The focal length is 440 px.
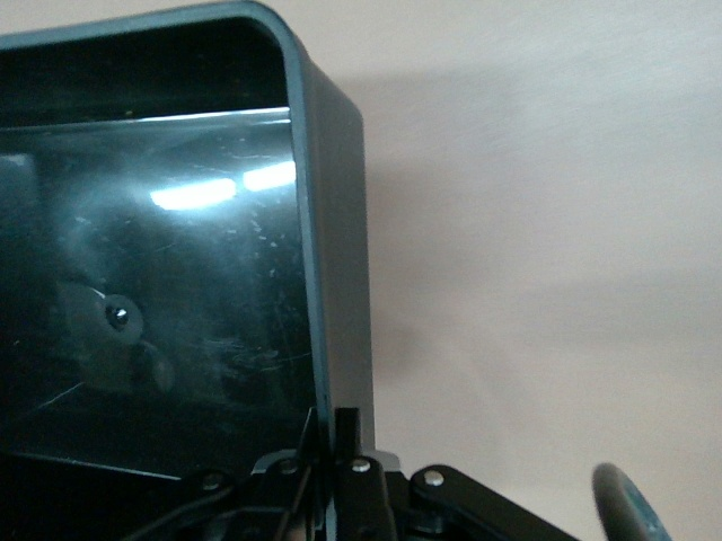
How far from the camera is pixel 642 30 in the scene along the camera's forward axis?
20.2 cm

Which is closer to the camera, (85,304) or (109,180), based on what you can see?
(109,180)

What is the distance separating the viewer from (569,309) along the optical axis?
0.802 feet

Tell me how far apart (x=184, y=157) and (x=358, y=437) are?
16.2 cm

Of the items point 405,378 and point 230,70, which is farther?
point 405,378

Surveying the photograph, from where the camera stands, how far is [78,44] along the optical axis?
11.4cm

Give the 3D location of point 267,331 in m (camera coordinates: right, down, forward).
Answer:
(-0.052, 0.032, 0.237)

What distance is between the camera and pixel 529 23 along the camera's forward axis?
20.7 cm

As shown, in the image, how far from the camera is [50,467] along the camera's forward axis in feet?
0.915

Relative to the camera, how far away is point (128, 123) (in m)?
0.217

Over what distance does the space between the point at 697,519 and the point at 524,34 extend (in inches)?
12.06

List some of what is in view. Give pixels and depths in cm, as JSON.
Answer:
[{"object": "box", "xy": [158, 283], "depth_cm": 24.4}]

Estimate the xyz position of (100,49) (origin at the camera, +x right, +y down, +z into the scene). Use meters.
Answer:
(-0.072, -0.061, 0.118)

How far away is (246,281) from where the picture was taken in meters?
0.231

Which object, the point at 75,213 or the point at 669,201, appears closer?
the point at 669,201

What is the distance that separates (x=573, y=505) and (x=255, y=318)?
0.776 feet

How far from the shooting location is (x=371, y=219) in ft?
0.794

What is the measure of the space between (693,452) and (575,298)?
0.124 metres
